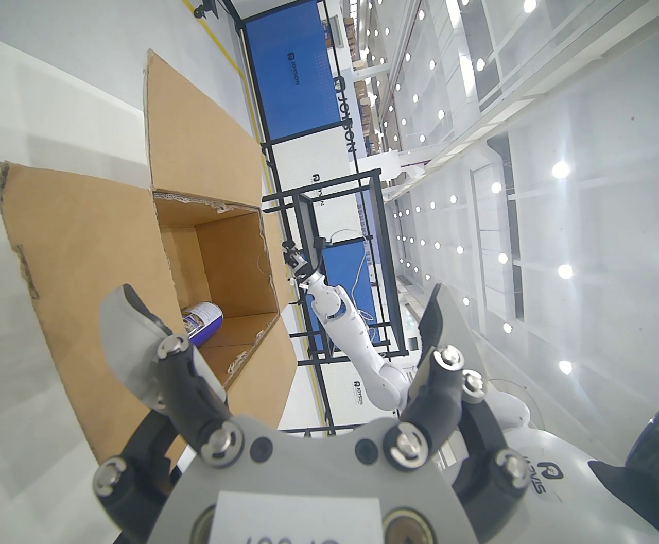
Q1. Compared with the surface at (292, 353), is the surface at (463, 215) closer to the camera?
A. Yes
B. No
A1. B

Q2. Say the depth of the surface at (514, 358).
A. 4.49 metres
B. 7.45 metres
A2. A

Q3. Answer this for the image: the surface at (522, 251) closer to the camera than the surface at (323, 133)?
A. Yes
B. No
A3. B

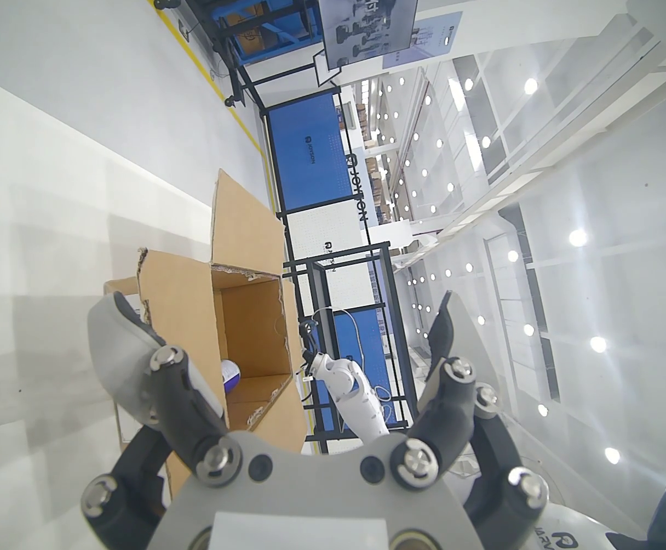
Q4. Compared with the surface at (541, 267), is the surface at (271, 154) closer to the camera?
A. Yes
B. No
A4. A

Q5. Say the depth of the surface at (178, 312).
A. 0.23 metres
B. 0.15 metres
C. 0.09 metres
A5. A

Q6. Answer this for the image: the surface at (456, 51) closer to the camera than the surface at (504, 300)?
A. Yes
B. No
A6. A

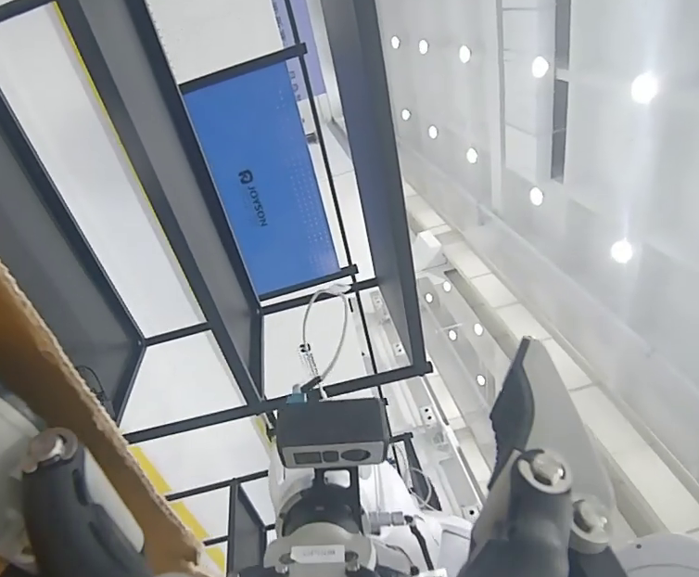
Q7. Compared with the surface at (691, 516), is the surface at (599, 261) closer to the camera?
A. No
B. Yes
A7. A

Q8. Say the depth of the surface at (655, 224).
A. 4.30 metres
B. 2.18 metres
A8. A

Q9. Answer this for the image: the surface at (253, 526) closer to the camera than the surface at (57, 455)?
A. No
B. Yes
A9. A

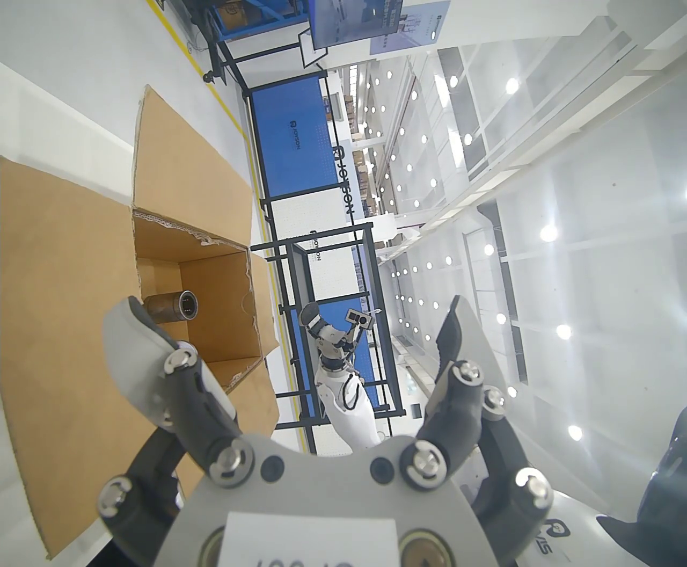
Q10. Compared with the surface at (468, 401), is the surface at (209, 347) closer to the camera?
A. No
B. Yes
A10. A

Q11. Say the depth of the surface at (101, 252).
A. 0.19 metres
B. 0.76 metres
C. 0.38 metres
D. 0.09 metres
A11. A

Q12. Answer this for the image: the surface at (256, 134) closer to the camera than the surface at (94, 475)?
A. Yes
B. No
A12. B

